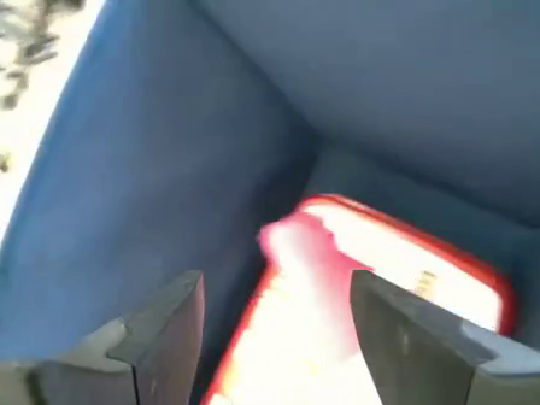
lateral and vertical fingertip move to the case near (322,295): 4.8 cm to the right, 9.5 cm down
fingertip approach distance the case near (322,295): 15.6 cm
